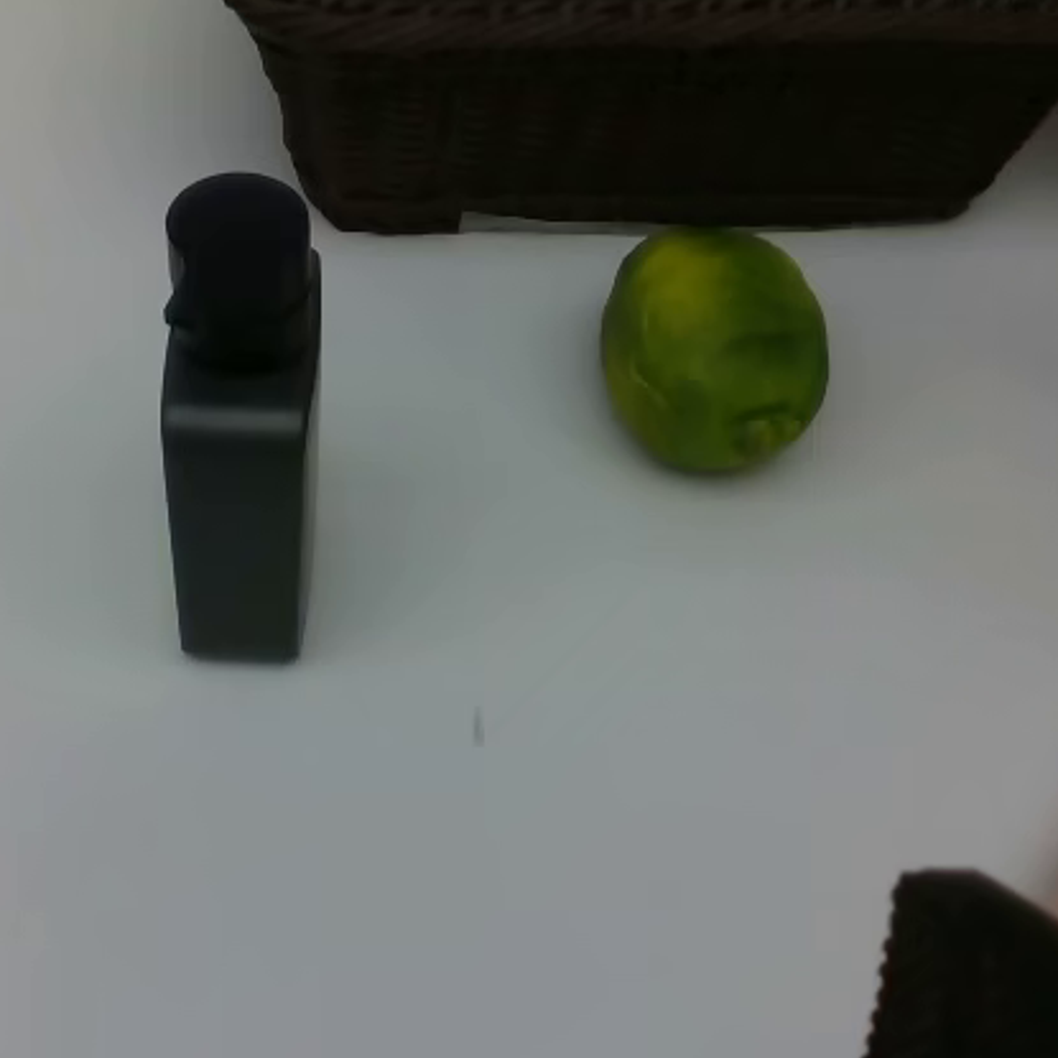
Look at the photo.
**Question:** The dark basket at [656, 85] is the target. Which way does the dark green pump bottle have to move in the image to reach it, right or left?
**Answer:** right

**Question:** If you use the dark green pump bottle as a reference, is the bumpy green citrus on the left or the right in the photo?
**Answer:** right

**Question:** is the bumpy green citrus narrow enough for a gripper opening of 13 cm? Write 1 for yes and 0 for no.
**Answer:** 1

**Question:** To drag the dark basket at [656, 85] across to the bumpy green citrus, does it go up or down in the image?
**Answer:** down

**Question:** Taking the dark green pump bottle as the starting point, is the dark basket at [656, 85] up or down in the frame?
**Answer:** up

